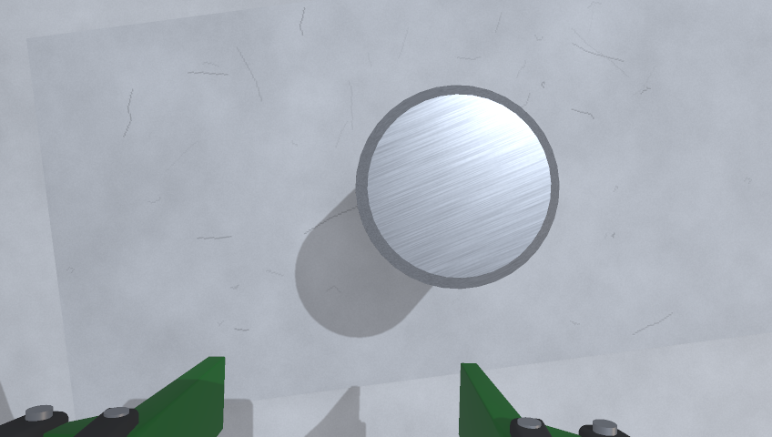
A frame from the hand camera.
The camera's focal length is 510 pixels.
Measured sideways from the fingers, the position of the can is 0.036 meters right.
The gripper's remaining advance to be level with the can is 0.006 meters.
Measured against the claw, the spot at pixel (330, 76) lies left.
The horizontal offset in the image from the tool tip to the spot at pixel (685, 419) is 0.181 meters right.
